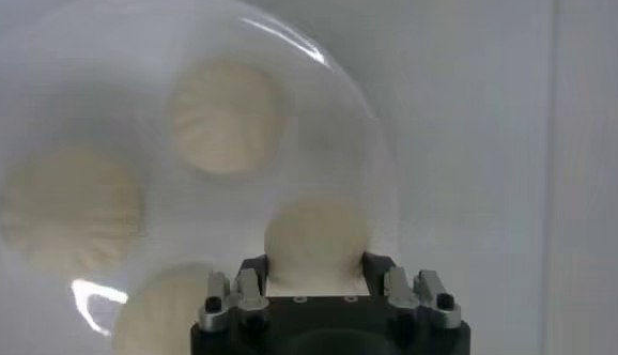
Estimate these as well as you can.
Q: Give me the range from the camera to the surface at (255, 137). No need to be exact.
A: 27 cm.
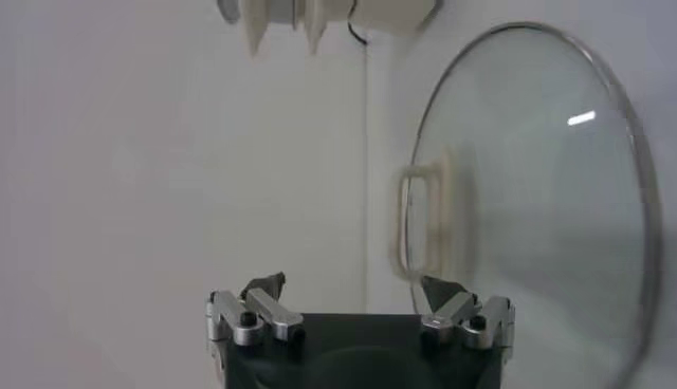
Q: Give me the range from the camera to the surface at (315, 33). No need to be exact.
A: 32 cm.
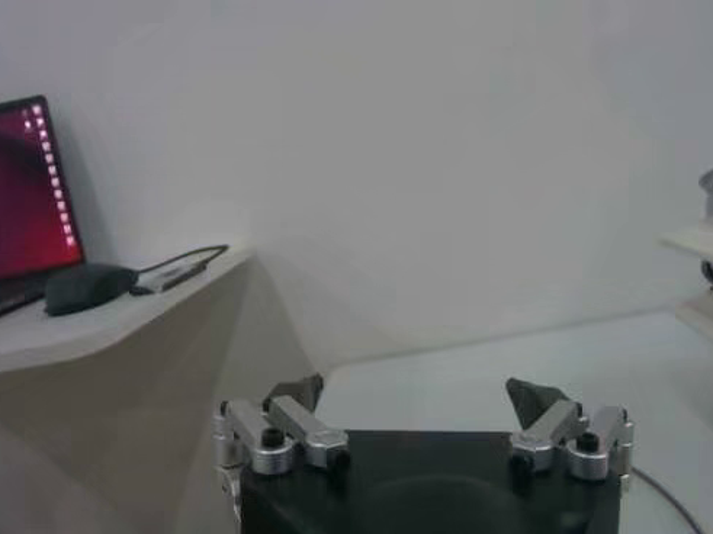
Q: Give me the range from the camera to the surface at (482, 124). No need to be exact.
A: 58 cm.
